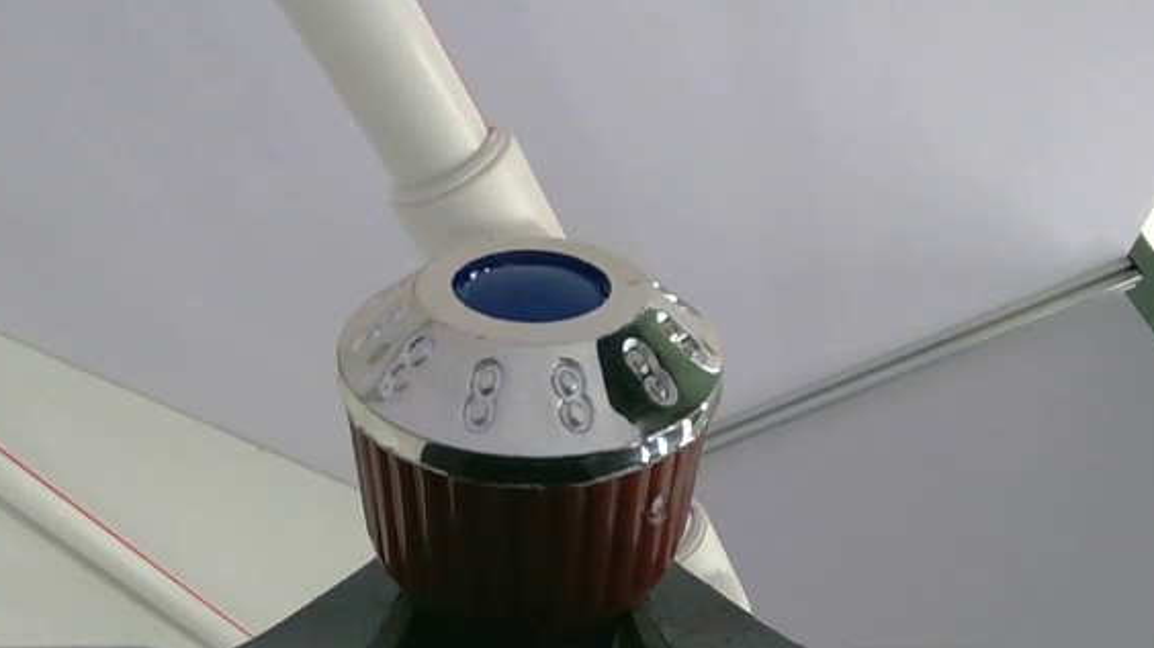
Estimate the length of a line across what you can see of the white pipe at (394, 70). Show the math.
Real size ≈ 2.5 cm
Edge pixels: (343, 102), (439, 43)
Size in pixels = √((439 − 343)² + (102 − 43)²) = 113 px
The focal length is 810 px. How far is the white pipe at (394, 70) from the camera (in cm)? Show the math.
Depth = focal length × real size ÷ size in pixels = 810 × 2.5 ÷ 113 = 17.9 cm
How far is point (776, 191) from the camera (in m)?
0.649
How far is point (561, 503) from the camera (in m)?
0.076
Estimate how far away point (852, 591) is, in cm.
98.4
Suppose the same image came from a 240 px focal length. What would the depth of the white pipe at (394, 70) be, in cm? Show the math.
Depth = focal length × real size ÷ size in pixels = 240 × 2.5 ÷ 113 = 5.3 cm
